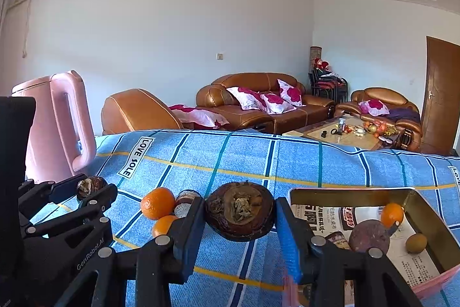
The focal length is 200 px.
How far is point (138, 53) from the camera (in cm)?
181.6
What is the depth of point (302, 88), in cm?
338.2
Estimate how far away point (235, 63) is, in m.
2.720
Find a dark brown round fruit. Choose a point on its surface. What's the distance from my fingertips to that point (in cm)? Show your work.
Where the fingertips would meet: at (240, 205), depth ≈ 12.9 cm
Dark brown round fruit: at (240, 211), depth ≈ 10.4 cm
Forward = object depth - fingertip depth = 10.4 - 12.9 = -2.5 cm
Right of the fingertips ≈ 0.0 cm
Down from the fingertips ≈ -0.4 cm
Total distance = √(forward² + right² + down²) = √((-2.5)² + 0.0² + (-0.4)²) = 2.5 cm
